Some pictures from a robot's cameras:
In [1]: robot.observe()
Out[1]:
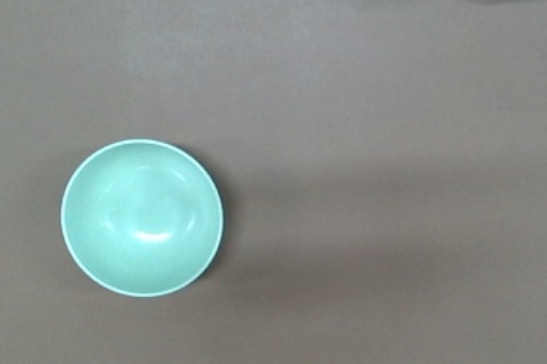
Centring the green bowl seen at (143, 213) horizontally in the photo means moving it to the right.
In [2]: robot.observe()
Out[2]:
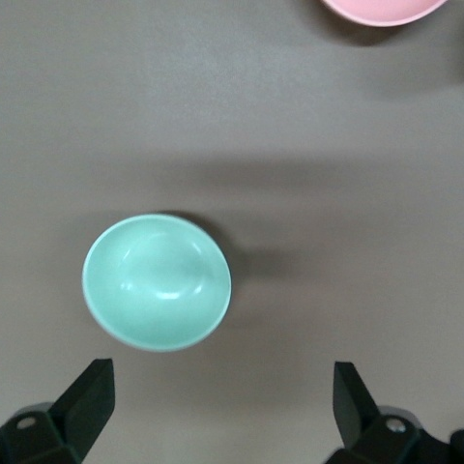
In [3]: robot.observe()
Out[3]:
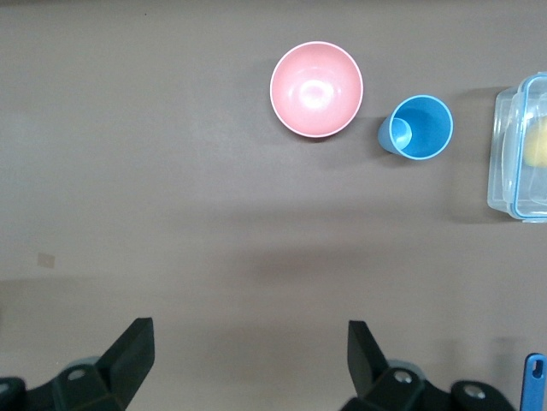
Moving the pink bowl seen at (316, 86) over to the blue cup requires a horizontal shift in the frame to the right.
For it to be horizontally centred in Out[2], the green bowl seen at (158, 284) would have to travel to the right.
